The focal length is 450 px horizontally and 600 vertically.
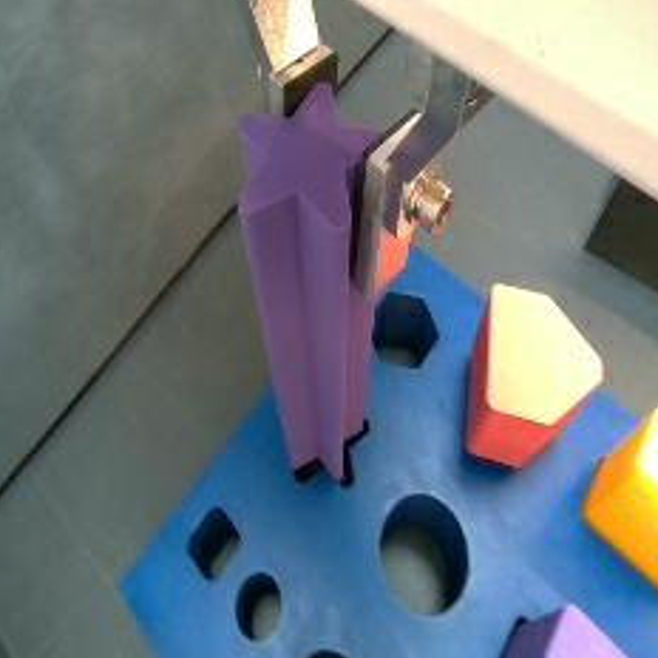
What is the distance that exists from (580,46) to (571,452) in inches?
8.38

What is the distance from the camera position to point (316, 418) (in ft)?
0.620

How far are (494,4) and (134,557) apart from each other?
286mm

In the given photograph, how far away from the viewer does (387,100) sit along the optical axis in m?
0.439

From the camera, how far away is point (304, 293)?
5.55 inches

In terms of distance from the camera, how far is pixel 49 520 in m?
0.278

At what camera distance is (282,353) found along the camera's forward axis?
0.155 meters

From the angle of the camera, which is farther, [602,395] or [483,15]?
[602,395]

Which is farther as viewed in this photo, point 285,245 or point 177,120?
point 177,120

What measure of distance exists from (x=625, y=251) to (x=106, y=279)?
1.268 feet

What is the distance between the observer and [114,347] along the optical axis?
0.325m

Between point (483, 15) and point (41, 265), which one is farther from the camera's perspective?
point (41, 265)

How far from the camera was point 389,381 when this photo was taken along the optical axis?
0.258 metres

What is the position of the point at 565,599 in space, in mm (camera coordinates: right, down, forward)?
(110, 94, 211)

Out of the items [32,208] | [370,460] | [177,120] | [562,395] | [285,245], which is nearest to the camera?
[285,245]

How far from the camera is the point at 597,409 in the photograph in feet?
0.816

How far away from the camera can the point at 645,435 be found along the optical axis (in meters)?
0.193

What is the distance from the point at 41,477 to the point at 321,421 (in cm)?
22.2

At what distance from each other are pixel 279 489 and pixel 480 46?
197 mm

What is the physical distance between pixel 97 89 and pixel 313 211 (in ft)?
0.911

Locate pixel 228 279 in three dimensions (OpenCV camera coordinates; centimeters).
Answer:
(-8.1, -3.0, 35.4)

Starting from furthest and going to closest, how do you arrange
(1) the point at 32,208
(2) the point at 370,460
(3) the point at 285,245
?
(1) the point at 32,208 > (2) the point at 370,460 > (3) the point at 285,245

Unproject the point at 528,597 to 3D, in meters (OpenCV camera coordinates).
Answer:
(0.093, 0.094, 0.211)
